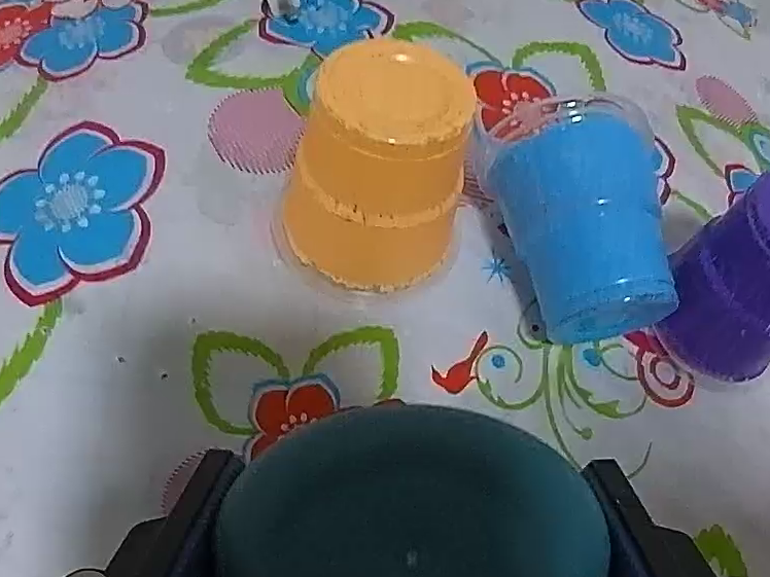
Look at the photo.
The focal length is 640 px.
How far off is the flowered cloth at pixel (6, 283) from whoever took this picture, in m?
Around 0.219m.
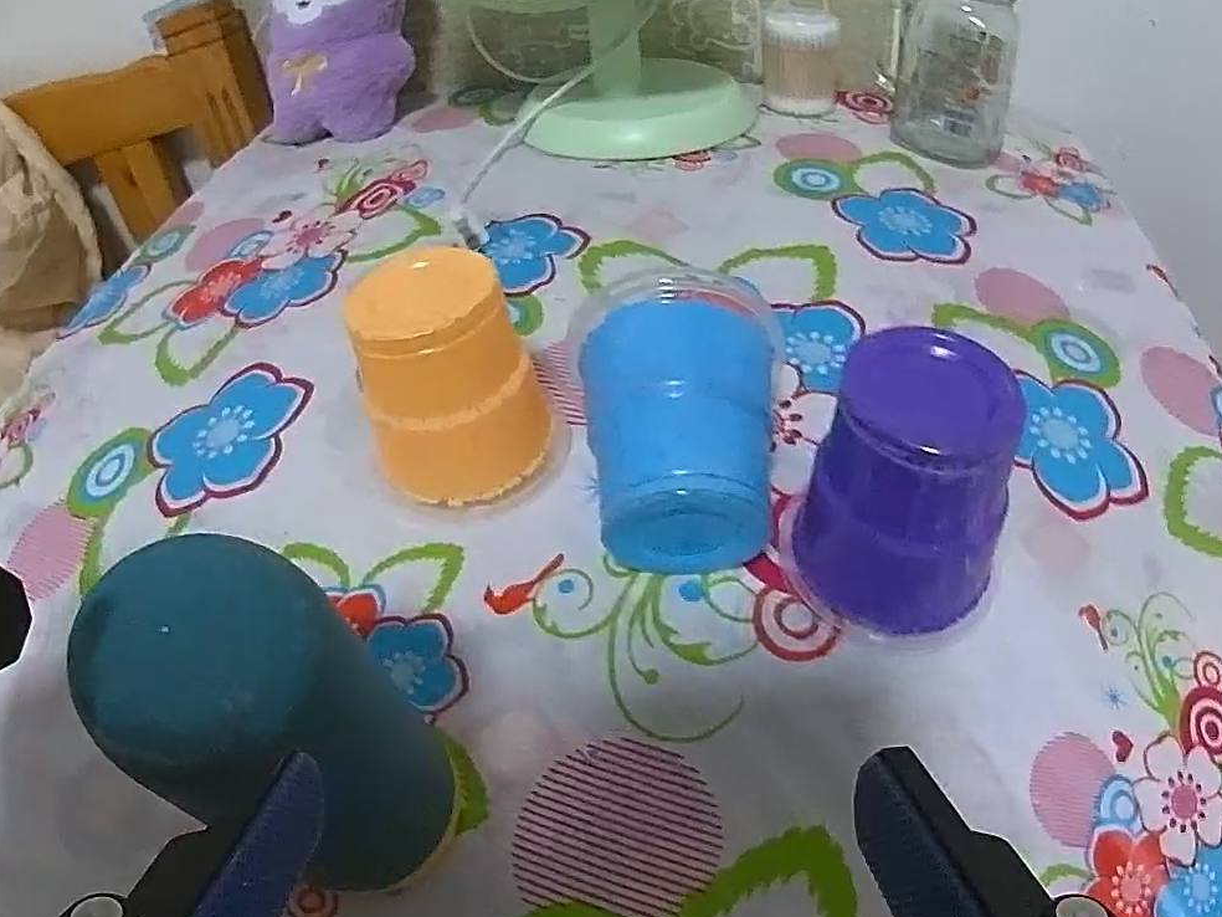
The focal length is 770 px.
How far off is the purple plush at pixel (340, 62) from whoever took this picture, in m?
Around 0.484m.
